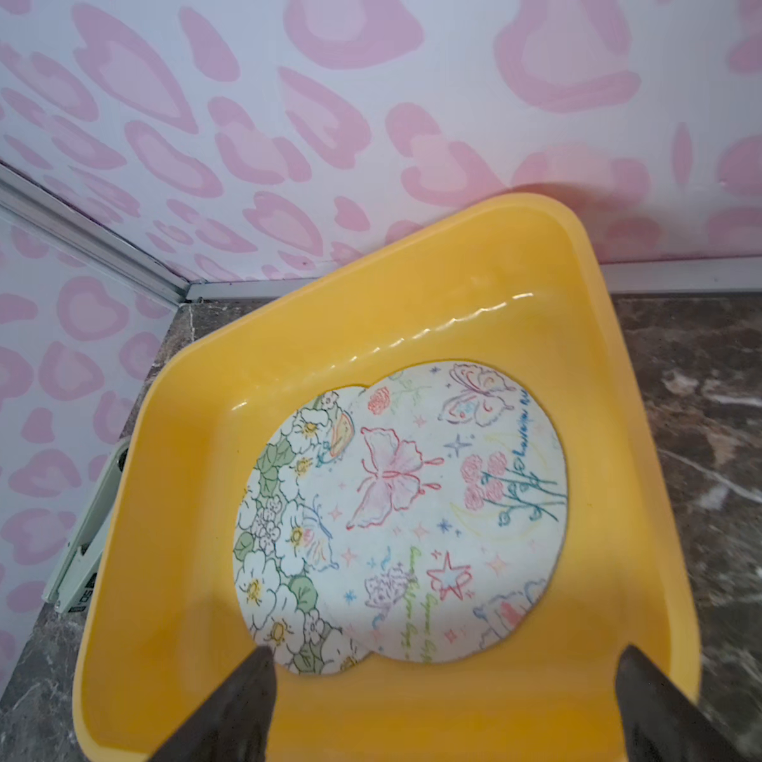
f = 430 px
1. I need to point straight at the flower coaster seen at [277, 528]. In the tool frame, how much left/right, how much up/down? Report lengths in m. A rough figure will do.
left: 0.12m, then down: 0.14m
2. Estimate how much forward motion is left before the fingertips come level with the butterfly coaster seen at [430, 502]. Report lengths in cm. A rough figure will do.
14cm
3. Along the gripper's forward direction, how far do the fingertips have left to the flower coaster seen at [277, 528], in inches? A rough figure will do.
7in
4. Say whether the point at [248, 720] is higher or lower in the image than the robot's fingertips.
lower
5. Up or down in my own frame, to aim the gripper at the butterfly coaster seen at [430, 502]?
down
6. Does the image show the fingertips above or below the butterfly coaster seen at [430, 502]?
below
